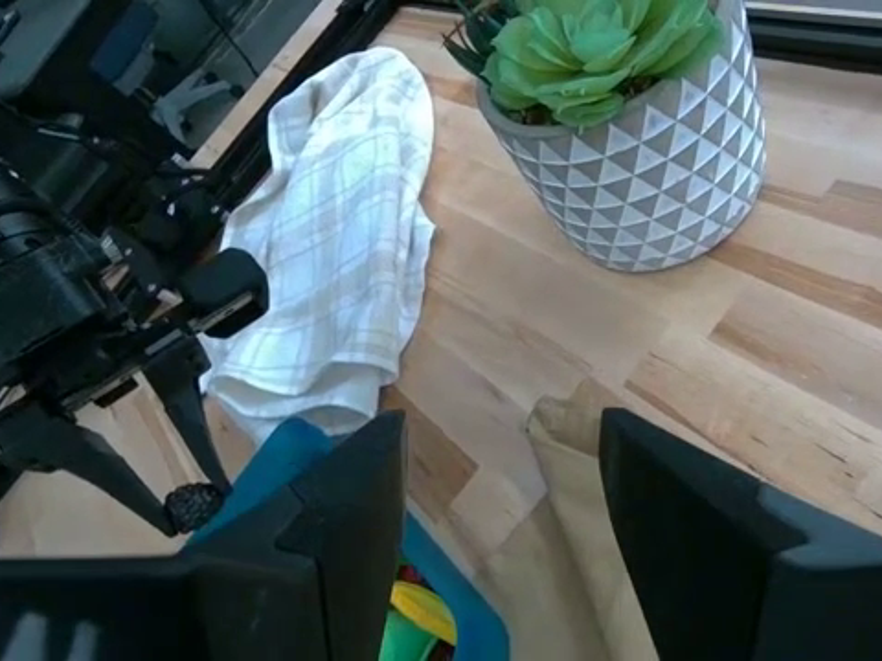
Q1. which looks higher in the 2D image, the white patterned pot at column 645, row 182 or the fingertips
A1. The white patterned pot at column 645, row 182

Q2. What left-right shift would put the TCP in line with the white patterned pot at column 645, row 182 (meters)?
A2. Right by 0.081 m

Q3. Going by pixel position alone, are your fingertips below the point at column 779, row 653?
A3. No

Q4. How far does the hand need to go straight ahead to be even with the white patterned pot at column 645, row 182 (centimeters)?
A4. 19.8 cm

